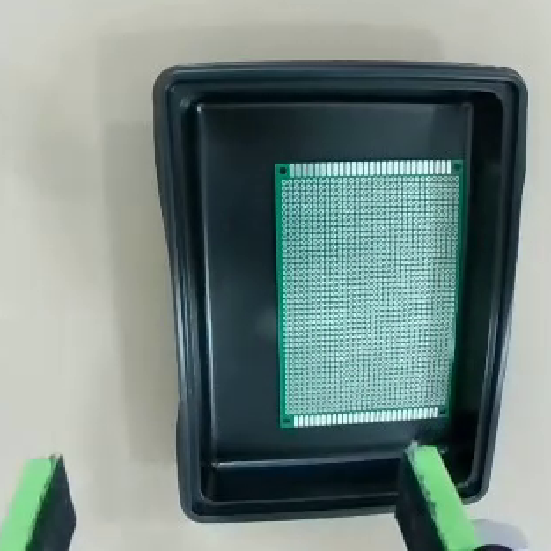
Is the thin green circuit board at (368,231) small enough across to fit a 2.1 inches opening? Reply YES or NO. NO
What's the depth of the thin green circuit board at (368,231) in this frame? roughly 10 inches
